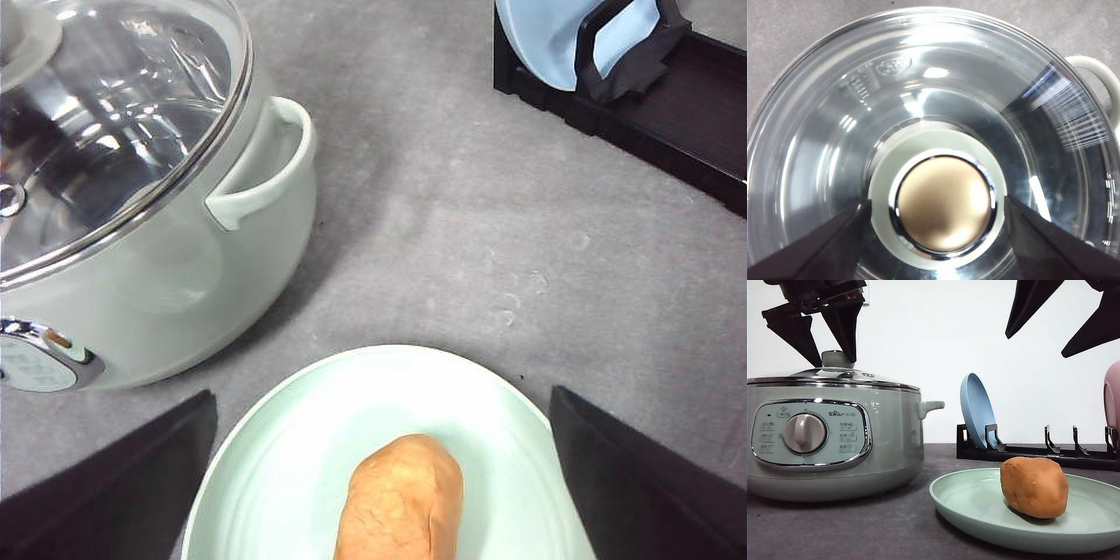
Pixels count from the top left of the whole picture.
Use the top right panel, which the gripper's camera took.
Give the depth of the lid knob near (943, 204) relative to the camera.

The lid knob near (943, 204) sits about 10.9 cm away.

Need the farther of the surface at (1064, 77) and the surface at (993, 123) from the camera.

My answer is the surface at (993, 123).

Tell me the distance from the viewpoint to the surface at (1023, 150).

That's 25.2 cm.

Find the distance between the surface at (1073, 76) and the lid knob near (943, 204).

I get 12.9 cm.

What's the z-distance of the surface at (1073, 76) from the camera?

17.6 cm.

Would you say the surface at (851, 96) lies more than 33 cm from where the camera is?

Nope

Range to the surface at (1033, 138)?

I'd estimate 23.0 cm.

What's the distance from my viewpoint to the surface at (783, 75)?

About 15.9 cm from the camera.

